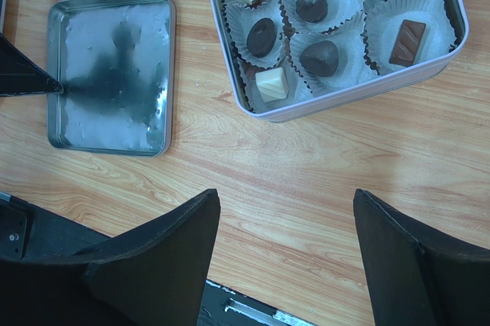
the square silver tin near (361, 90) left/right of gripper	right
fingers to the square silver tin forward along the gripper's axis	113 millimetres
